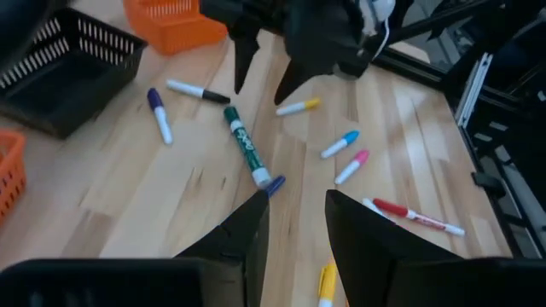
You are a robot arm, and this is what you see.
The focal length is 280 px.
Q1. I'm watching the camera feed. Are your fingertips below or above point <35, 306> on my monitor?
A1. In the camera image, the fingertips are above point <35, 306>.

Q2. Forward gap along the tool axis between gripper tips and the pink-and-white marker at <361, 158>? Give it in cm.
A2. Looking down the gripper's axis, the fingertips are behind the pink-and-white marker at <361, 158> by 26.9 cm.

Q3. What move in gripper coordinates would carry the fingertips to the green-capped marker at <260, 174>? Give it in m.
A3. The TCP reaches the green-capped marker at <260, 174> after a tool-frame translation of 0.027 m to the left, 0.072 m down and 0.193 m forward.

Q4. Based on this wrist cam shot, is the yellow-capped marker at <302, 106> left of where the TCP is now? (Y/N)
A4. N

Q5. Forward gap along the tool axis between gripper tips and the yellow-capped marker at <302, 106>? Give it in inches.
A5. Projected onto the approach axis, the distance from the fingertips to the yellow-capped marker at <302, 106> comes to 13.0 in.

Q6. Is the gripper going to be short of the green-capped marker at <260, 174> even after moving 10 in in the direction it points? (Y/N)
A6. N

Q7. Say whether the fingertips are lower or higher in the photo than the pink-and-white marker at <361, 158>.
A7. In the photo, the fingertips appear lower than the pink-and-white marker at <361, 158>.

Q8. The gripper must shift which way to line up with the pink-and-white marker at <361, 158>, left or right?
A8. Relative to the gripper, the pink-and-white marker at <361, 158> is on the right.

